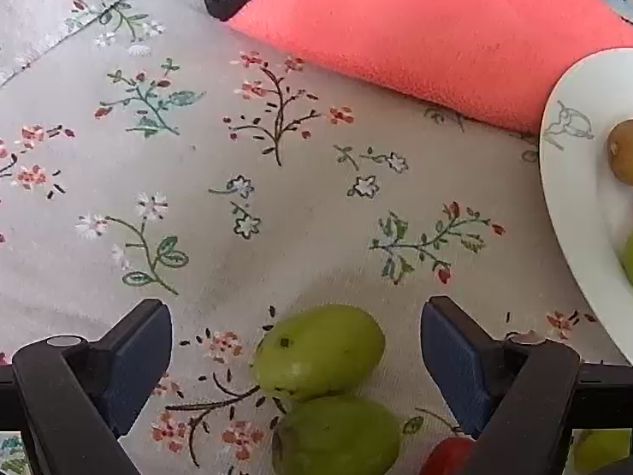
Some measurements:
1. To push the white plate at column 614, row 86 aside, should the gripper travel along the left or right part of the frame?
Right
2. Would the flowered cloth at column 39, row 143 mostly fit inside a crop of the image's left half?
Yes
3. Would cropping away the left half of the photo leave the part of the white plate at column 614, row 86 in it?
Yes
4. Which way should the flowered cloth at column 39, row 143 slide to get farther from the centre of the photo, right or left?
Left
